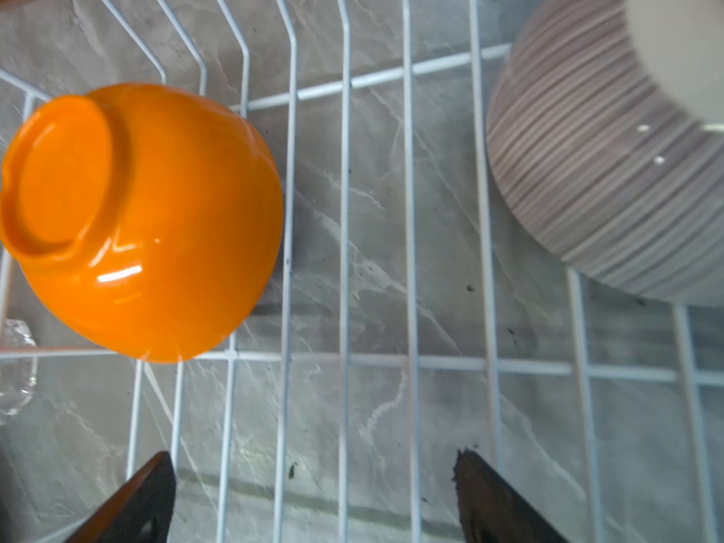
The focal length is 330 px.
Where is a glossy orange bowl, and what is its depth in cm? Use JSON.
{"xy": [140, 199], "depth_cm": 10.3}
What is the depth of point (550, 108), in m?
0.092
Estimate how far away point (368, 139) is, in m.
0.157
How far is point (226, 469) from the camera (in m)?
0.162
